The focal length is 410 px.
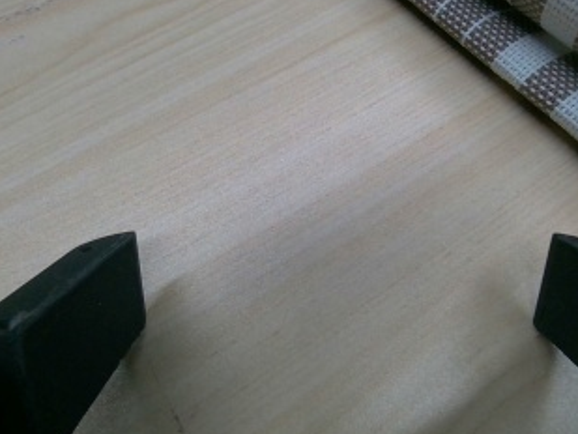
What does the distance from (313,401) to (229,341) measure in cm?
2.4

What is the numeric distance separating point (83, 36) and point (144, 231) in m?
0.079

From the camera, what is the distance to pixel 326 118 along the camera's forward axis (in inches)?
4.79

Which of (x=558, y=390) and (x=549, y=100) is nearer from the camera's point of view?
(x=558, y=390)

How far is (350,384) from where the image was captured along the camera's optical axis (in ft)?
0.297

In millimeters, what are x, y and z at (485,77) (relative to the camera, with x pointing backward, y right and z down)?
(-126, 62, -44)

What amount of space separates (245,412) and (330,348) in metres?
0.023

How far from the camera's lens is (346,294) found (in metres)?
0.099

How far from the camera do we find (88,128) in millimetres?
124

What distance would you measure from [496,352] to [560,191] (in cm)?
4.9

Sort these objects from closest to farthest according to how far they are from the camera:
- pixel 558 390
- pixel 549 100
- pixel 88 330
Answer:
pixel 88 330 → pixel 558 390 → pixel 549 100

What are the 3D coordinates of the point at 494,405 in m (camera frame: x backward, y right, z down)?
(-0.087, 0.046, 0.042)

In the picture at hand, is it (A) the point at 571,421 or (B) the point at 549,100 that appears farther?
(B) the point at 549,100

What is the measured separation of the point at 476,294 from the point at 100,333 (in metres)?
0.083

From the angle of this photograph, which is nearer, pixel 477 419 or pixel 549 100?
pixel 477 419

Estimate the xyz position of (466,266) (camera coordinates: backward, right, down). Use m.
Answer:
(-0.101, 0.045, 0.013)

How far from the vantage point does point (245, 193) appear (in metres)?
0.112

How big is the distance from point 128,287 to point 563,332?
8.5cm

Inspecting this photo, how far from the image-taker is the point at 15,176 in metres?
0.117

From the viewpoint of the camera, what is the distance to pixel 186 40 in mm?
137

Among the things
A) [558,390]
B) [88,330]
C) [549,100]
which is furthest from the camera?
[549,100]

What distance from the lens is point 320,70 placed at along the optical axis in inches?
5.11

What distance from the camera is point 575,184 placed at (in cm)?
10.9
